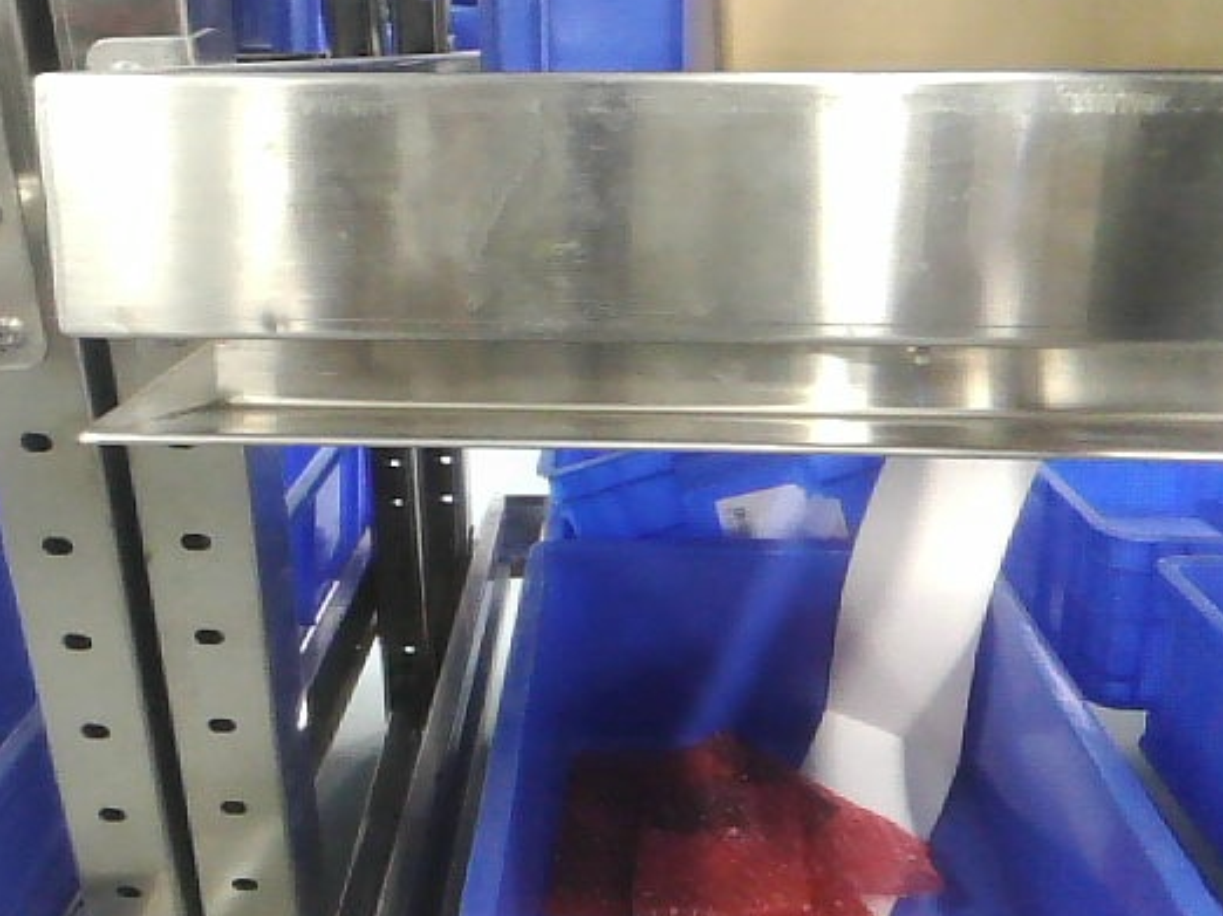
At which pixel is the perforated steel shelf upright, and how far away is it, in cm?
(139, 612), 51.0 cm
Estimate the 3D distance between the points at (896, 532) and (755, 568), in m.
0.110
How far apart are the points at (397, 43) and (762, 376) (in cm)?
82.9
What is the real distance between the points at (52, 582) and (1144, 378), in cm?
43.0
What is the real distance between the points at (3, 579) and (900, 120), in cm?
86.9
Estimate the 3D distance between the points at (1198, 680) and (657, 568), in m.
0.403
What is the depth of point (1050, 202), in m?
0.289
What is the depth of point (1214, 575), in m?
0.911
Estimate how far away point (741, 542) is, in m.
0.944
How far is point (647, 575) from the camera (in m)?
0.916
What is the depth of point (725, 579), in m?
0.907
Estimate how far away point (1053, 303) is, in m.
0.295
